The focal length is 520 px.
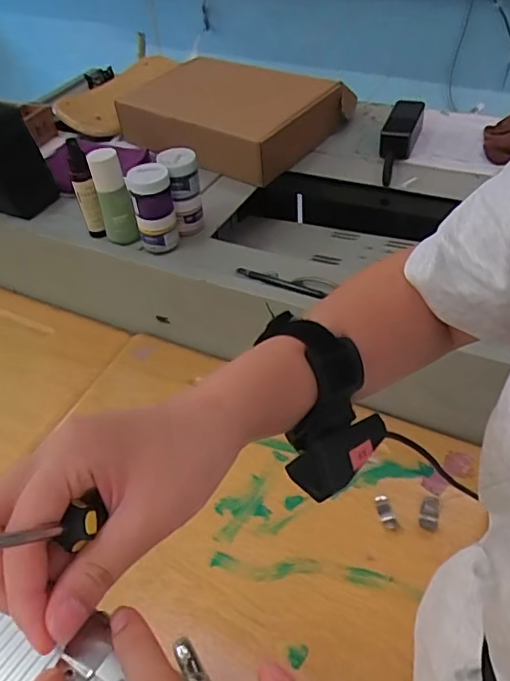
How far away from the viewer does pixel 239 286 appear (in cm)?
69.7

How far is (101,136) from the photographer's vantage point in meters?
1.01

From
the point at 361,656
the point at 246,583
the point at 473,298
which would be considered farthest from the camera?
the point at 246,583

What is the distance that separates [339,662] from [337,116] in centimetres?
83.9

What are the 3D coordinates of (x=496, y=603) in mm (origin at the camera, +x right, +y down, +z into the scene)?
(109, 118, 235)

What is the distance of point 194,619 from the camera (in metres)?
0.56

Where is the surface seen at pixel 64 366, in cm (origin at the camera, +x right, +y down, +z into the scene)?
(-30.3, 4.1, 82.9)

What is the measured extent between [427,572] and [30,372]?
635 mm

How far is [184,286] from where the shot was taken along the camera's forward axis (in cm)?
72.7

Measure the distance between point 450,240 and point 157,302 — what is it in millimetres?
536

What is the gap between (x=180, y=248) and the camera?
0.76 metres

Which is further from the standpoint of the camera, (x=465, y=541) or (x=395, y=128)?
(x=395, y=128)

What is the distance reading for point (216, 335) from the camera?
0.77m

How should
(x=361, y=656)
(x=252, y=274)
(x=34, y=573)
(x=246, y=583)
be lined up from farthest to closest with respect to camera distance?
(x=252, y=274) → (x=246, y=583) → (x=361, y=656) → (x=34, y=573)

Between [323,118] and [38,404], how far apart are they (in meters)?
0.68

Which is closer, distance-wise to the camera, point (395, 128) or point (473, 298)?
point (473, 298)

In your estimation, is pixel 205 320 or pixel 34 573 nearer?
pixel 34 573

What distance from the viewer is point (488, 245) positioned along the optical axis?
29.5 centimetres

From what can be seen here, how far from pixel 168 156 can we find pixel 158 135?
0.29m

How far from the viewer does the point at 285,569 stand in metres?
0.58

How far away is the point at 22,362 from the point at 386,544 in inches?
24.20

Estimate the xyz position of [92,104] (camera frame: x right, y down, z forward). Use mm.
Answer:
(-314, -455, 1008)

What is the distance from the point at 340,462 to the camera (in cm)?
30.4
